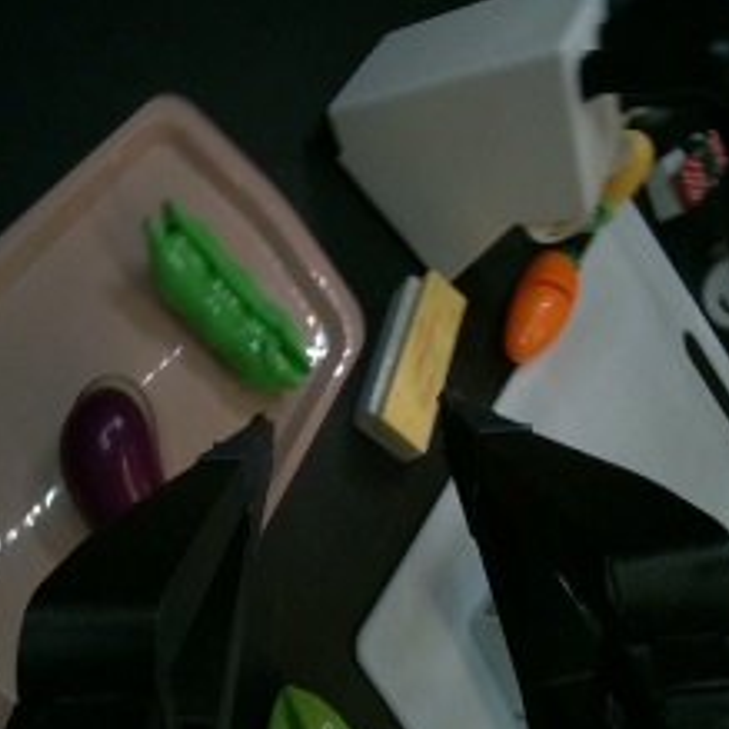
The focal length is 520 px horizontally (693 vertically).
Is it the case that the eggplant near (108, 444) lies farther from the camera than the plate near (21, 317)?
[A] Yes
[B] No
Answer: B
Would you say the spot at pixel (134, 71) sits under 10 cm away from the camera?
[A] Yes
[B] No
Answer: B
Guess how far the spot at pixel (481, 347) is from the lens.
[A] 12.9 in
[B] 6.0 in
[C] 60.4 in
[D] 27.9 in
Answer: A
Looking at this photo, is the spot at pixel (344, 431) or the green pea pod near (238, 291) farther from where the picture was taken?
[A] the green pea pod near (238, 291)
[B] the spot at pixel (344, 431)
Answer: B
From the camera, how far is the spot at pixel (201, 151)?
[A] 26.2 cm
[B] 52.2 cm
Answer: A
